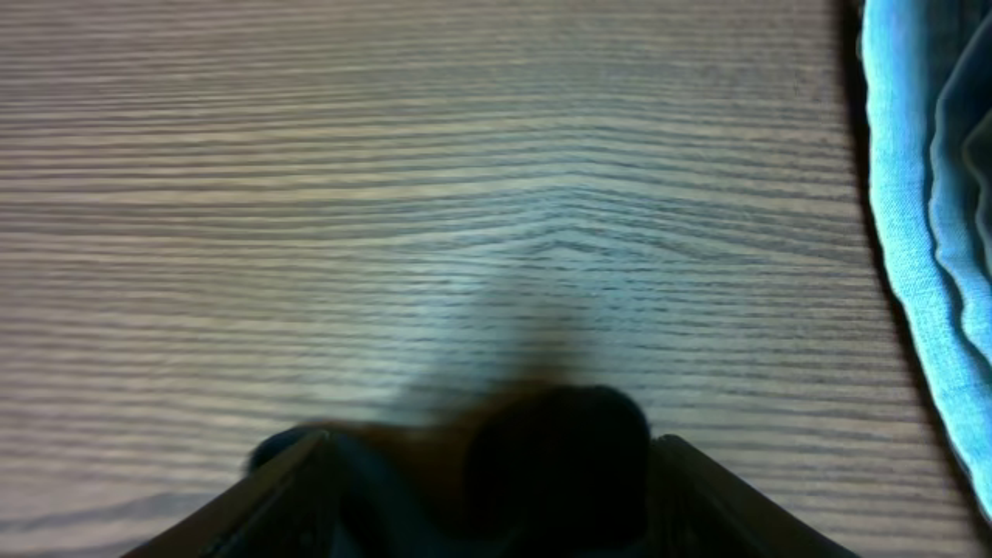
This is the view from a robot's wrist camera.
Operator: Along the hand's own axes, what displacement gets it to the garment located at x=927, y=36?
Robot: right by 119 millimetres, up by 74 millimetres, forward by 81 millimetres
